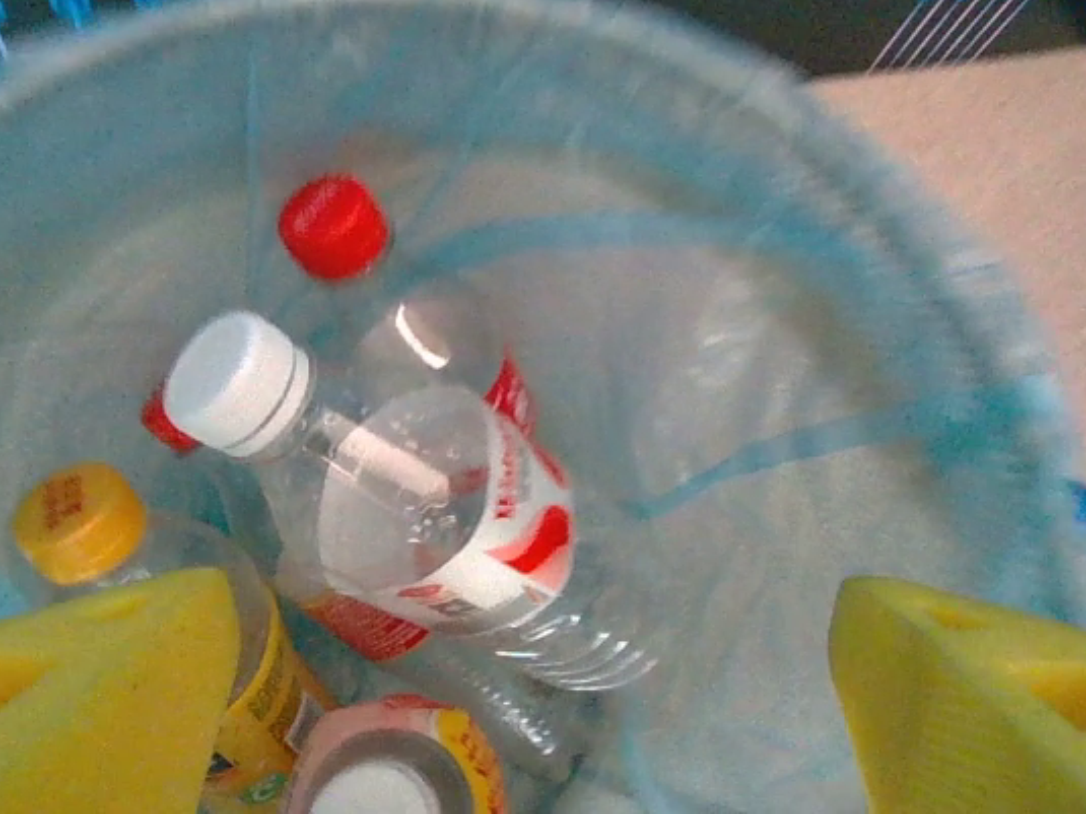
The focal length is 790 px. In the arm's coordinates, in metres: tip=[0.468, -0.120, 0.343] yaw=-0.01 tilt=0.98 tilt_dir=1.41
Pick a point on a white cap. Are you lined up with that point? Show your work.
White cap: at (236, 382)
Where the gripper would land if it went straight down: (411, 695)
Gap right in the picture ≈ -0.052 m
Gap up in the picture ≈ 0.058 m
Picture right, in the arm's axes = (cos(yaw), sin(yaw)) = (cos(-0.01), sin(-0.01)) = (1.000, -0.010)
Picture up, in the arm's axes = (-sin(yaw), cos(yaw)) = (0.010, 1.000)
Move = gap right × picture right + gap up × picture up = -0.052 × (1.000, -0.010) + 0.058 × (0.010, 1.000) = (-0.051, 0.059) m
New position = tip + move = (0.468, -0.120) + (-0.051, 0.059) = (0.417, -0.061) m
Length of the move = √((-0.051)² + 0.059²) = 0.078 m
Lined up (within 0.02 m)? 0.078 ≥ 0.02, so no
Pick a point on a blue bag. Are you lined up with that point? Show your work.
Blue bag: at (845, 350)
Where the gripper would land if it went straight down: (411, 695)
Gap right in the picture ≈ 0.099 m
Gap up in the picture ≈ 0.079 m
Picture right, in the arm's axes = (cos(yaw), sin(yaw)) = (cos(-0.01), sin(-0.01)) = (1.000, -0.010)
Picture up, in the arm's axes = (-sin(yaw), cos(yaw)) = (0.010, 1.000)
Move = gap right × picture right + gap up × picture up = 0.099 × (1.000, -0.010) + 0.079 × (0.010, 1.000) = (0.100, 0.078) m
New position = tip + move = (0.468, -0.120) + (0.100, 0.078) = (0.568, -0.042) m
Length of the move = √(0.100² + 0.078²) = 0.127 m
Lined up (within 0.02 m)? 0.127 ≥ 0.02, so no
